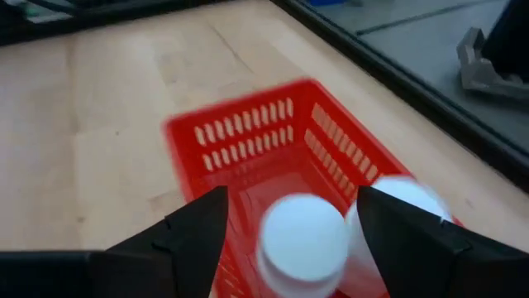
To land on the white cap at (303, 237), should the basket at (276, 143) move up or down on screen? down
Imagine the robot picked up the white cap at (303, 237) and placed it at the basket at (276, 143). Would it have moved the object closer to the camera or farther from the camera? farther
